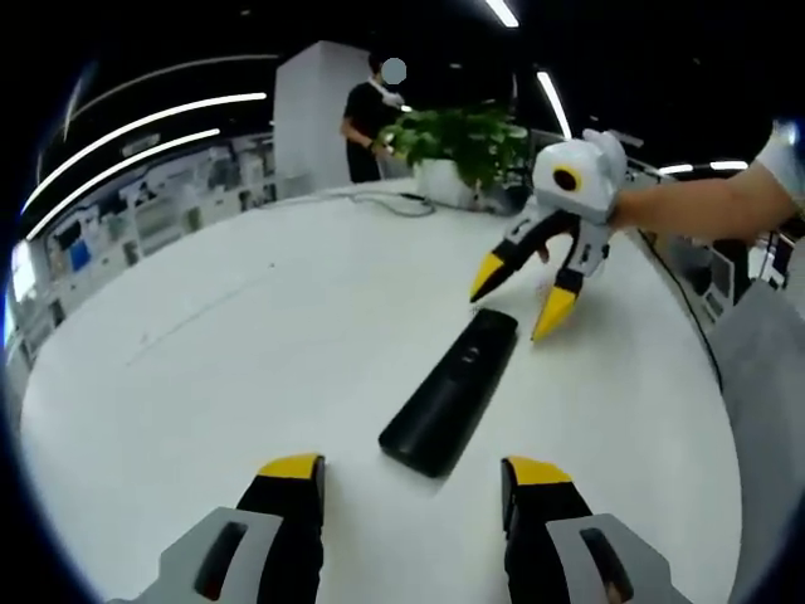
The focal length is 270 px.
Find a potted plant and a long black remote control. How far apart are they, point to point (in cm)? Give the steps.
Potted plant: at (459, 151), depth ≈ 51.6 cm
Long black remote control: at (429, 434), depth ≈ 13.3 cm
Gap in the image plane ≈ 46.8 cm
Depth gap = 51.6 - 13.3 = 38.3 cm
Distance = sqrt(gap in the image plane^2 + depth gap^2) = sqrt(46.8^2 + 38.3^2) = 60.5 cm
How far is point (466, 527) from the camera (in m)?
0.101
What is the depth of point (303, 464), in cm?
8.7
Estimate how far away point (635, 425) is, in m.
0.140
